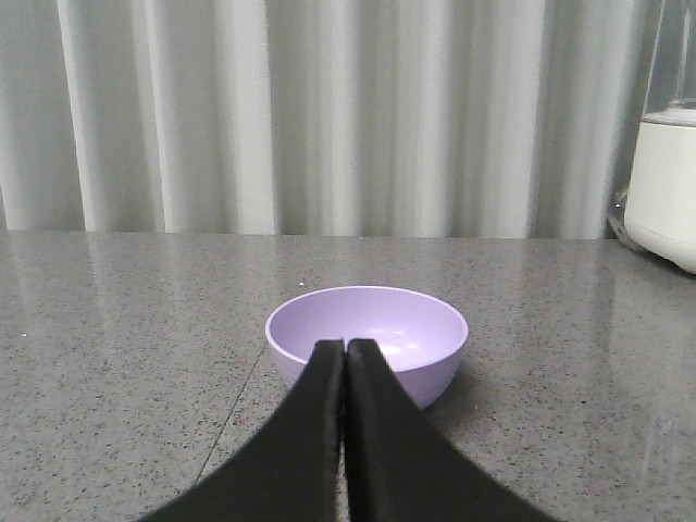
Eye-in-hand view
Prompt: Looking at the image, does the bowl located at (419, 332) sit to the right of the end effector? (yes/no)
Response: Yes.

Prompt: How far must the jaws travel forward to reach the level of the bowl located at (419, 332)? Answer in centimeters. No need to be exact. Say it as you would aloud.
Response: Twenty-four centimetres.

